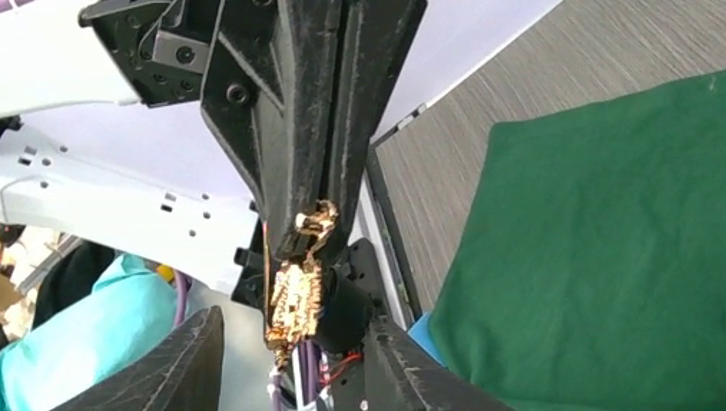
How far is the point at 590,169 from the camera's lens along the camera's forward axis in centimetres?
49.4

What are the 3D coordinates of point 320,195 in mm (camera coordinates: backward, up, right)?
(-142, 2, -10)

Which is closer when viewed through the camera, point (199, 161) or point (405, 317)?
point (405, 317)

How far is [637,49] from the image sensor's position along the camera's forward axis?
0.545 metres

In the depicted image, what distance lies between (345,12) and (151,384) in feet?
0.339

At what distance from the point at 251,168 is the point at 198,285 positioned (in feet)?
2.161

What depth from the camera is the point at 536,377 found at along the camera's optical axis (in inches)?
16.34

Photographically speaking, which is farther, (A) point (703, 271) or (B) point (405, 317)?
(B) point (405, 317)

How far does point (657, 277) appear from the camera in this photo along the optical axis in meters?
0.406

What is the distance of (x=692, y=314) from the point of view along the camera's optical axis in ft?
1.235

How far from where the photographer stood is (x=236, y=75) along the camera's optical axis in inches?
7.51

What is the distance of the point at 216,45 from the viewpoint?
185 mm

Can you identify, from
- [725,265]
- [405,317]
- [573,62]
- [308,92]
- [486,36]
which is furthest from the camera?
[486,36]

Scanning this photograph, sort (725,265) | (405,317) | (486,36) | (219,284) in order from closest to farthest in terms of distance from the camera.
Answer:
(725,265), (219,284), (405,317), (486,36)

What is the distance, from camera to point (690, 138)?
0.454 m

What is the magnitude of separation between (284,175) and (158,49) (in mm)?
81

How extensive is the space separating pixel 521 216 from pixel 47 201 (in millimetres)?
360

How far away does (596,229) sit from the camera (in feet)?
1.498

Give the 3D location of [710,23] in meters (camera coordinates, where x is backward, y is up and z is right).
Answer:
(-0.509, 0.137, 0.262)

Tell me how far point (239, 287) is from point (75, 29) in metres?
0.217

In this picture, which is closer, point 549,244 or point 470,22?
point 549,244

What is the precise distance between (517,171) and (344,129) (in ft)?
1.377

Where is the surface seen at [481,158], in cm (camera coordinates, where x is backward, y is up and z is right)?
(-59.2, 4.2, 10.8)
